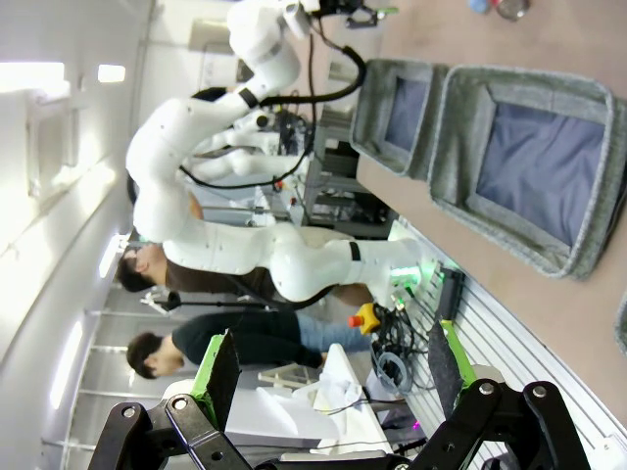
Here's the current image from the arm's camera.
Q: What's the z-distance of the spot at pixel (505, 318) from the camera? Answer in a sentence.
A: The depth of the spot at pixel (505, 318) is 64 centimeters.
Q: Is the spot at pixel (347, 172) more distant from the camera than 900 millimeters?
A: yes
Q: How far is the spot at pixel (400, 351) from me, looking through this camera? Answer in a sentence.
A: The camera sees the spot at pixel (400, 351) at a depth of 96 centimeters.
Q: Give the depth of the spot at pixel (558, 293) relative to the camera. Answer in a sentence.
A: The camera is separated from the spot at pixel (558, 293) by 38 centimeters.
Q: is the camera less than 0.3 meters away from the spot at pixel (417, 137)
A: no
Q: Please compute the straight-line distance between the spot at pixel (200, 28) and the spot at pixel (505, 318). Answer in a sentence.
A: Measured point to point, the spot at pixel (200, 28) and the spot at pixel (505, 318) are 598 centimeters apart.
